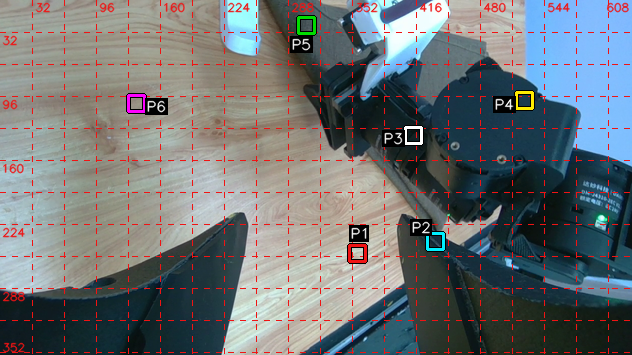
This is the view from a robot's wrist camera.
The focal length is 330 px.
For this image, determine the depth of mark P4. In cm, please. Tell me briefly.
Somewhere near 15.8 centimetres.
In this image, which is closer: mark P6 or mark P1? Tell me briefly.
That would be mark P6.
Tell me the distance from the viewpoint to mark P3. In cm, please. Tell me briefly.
23.7 centimetres from the camera.
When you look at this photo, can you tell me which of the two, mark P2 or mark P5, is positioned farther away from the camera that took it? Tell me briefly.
Probably mark P5.
